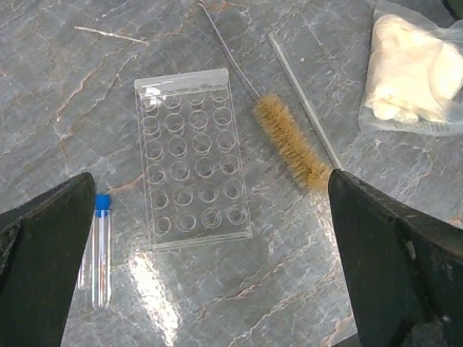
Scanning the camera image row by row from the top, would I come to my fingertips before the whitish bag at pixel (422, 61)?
no
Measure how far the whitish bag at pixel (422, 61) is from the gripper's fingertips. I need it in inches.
10.7in
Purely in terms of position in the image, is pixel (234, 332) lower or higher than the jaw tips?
lower
